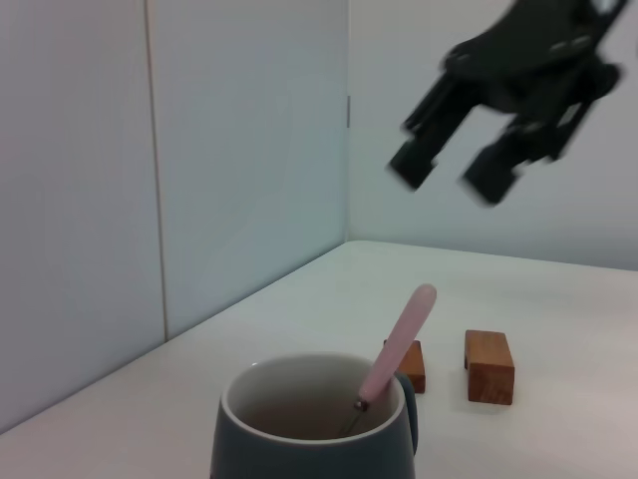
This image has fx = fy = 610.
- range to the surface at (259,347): 0.52 m
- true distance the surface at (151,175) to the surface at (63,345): 0.15 m
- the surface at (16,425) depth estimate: 0.40 m
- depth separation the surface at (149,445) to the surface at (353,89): 0.45 m
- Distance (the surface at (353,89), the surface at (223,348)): 0.46 m
